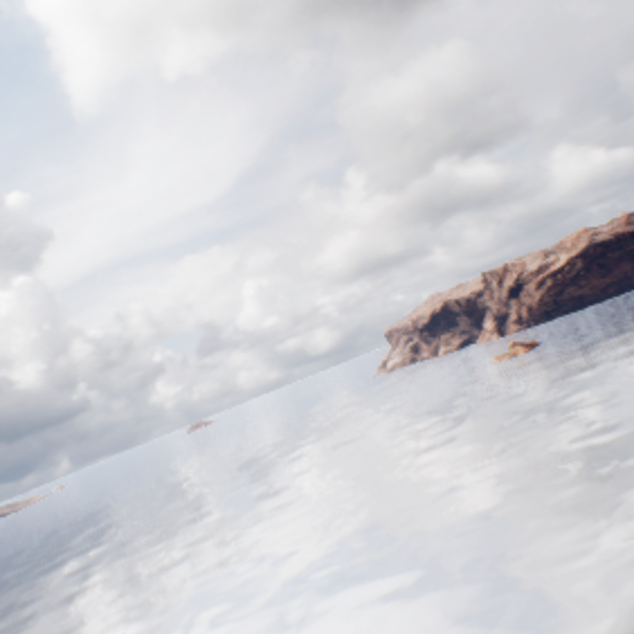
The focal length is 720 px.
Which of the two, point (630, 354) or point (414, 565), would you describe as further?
point (630, 354)

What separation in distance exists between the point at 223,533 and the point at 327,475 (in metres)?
14.7

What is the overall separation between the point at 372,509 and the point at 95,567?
3827cm

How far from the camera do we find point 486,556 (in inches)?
1522

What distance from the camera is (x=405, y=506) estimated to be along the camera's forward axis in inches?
2144

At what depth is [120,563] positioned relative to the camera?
76.1 meters

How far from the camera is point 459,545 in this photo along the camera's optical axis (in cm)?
4181

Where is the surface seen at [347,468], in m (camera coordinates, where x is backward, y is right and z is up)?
(-79.72, 2.52, -16.19)

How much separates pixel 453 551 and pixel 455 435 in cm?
3438

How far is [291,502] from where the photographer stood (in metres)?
72.9

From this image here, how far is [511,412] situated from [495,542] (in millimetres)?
36369

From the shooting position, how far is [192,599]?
169 feet

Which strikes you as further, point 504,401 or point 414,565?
point 504,401

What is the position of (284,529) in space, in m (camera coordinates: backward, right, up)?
(-62.27, -3.32, -17.87)

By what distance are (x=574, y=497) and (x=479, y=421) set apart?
113 feet

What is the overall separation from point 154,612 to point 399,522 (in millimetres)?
18552

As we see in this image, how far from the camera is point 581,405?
2593 inches

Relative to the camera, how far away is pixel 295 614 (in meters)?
40.5

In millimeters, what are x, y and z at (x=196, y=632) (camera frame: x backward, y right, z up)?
(-43726, -7576, -18838)

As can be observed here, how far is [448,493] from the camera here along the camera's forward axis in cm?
5365
